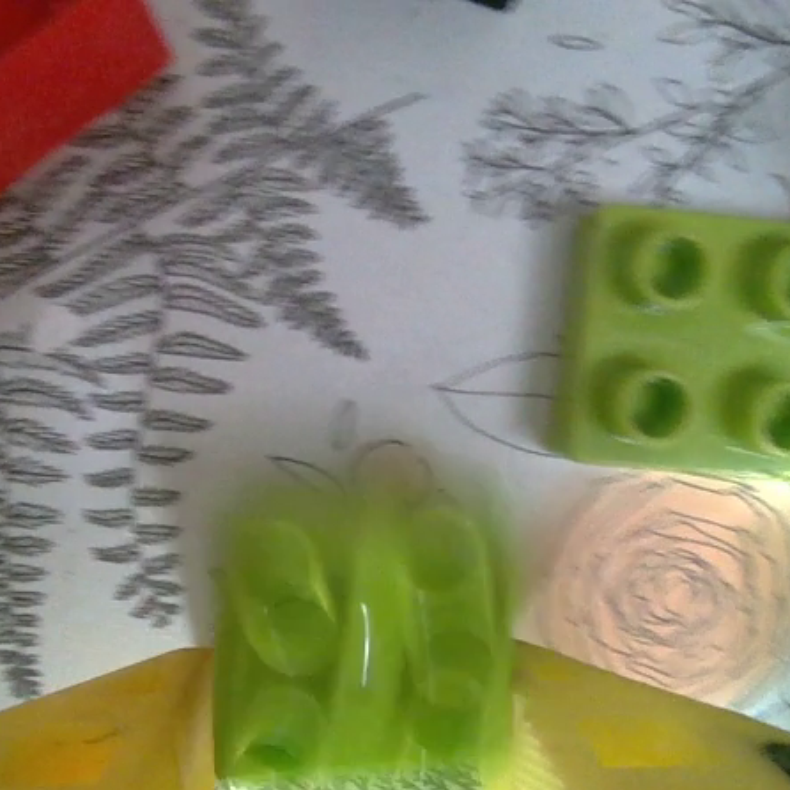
How far does the hand have to reach forward to get level with the leaf-printed table cover seen at (286, 270)? No need to be exact. Tell me briefly. It's 2 cm.
Does the extended centerline of the gripper come within 2.6 cm of the lime-green lego seen at (730, 340)? Return a boolean. false
Along the approach direction, how far is the lime-green lego seen at (730, 340) past the fingertips? No need to be exact. Tell me briefly. About 1 cm along the axis.
